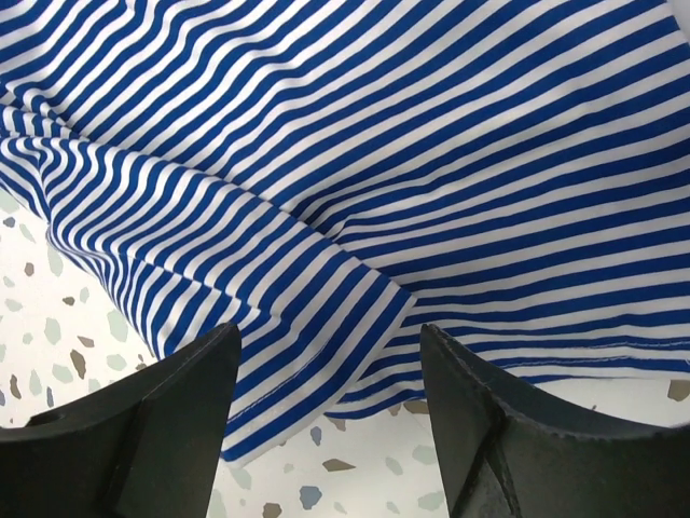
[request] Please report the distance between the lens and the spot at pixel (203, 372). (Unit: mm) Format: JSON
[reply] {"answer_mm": 109}
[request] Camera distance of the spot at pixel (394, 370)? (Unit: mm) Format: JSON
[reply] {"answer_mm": 196}
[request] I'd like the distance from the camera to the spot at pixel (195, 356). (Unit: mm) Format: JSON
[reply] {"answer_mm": 108}
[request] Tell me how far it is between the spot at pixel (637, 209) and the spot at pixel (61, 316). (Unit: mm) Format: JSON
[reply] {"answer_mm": 321}
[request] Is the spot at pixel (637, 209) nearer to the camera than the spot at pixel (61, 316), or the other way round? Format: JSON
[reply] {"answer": "spot at pixel (637, 209)"}
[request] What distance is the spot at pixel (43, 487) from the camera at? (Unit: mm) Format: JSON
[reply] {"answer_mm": 53}
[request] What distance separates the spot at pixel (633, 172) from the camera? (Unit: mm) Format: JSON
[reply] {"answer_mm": 149}
